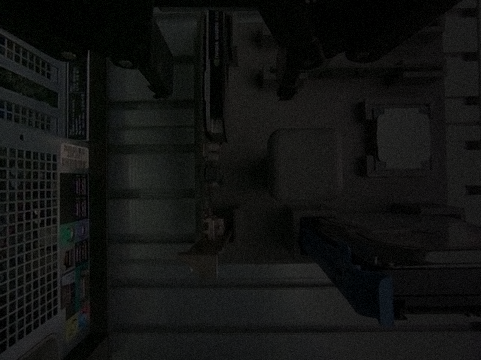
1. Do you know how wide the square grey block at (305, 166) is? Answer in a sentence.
The estimated width of the square grey block at (305, 166) is 0.03 m.
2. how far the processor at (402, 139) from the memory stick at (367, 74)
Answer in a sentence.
The distance from the processor at (402, 139) to the memory stick at (367, 74) is 0.06 m.
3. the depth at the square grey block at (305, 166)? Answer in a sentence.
The square grey block at (305, 166) appears at a camera distance of 0.12 m.
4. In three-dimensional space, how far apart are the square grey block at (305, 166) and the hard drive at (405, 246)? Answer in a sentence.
The vector from the square grey block at (305, 166) to the hard drive at (405, 246) has a length of 0.05 m.
